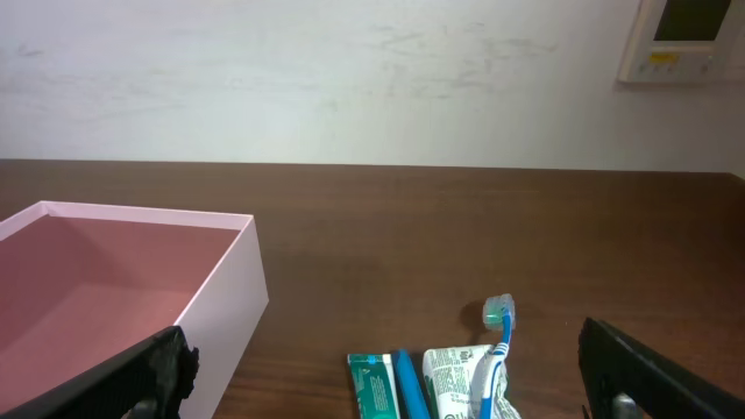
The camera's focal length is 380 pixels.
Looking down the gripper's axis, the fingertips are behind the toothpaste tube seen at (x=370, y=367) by 5.1 inches.
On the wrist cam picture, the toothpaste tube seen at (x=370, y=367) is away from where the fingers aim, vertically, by 5.9 inches down.
